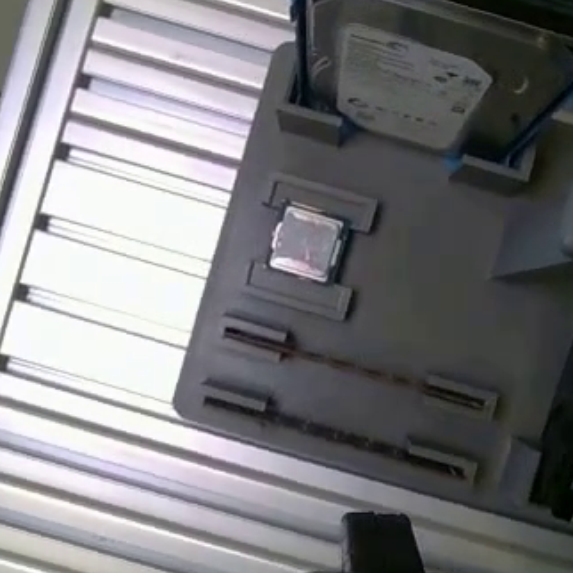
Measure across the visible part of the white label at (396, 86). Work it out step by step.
Real size ≈ 5.9 cm
Edge pixels: (341, 68), (472, 112)
Size in the image = √((472 - 341)² + (112 - 68)²) = 138 px
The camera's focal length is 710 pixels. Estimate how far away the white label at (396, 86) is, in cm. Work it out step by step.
Distance from the camera = focal length · real size / size in the image = 710 · 5.9 / 138 = 30.4 cm
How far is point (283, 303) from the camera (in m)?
0.360
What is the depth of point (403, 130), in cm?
34.5
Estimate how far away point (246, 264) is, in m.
0.365
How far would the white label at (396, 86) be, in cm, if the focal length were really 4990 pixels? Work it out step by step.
Distance from the camera = focal length · real size / size in the image = 4990 · 5.9 / 138 = 213.3 cm
